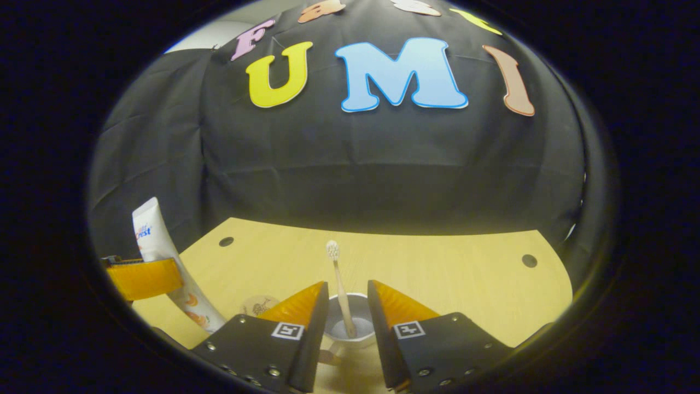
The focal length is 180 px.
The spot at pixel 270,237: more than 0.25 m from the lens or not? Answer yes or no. yes
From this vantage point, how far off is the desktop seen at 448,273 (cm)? The camera is 28.7 cm from the desktop seen at 448,273.
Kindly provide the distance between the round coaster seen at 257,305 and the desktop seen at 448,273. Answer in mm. approx 376 mm
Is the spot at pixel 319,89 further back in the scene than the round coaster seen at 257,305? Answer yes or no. yes
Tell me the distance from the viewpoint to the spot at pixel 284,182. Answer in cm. I'd estimate 59.1 cm.
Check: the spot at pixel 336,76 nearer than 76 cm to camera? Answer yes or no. yes
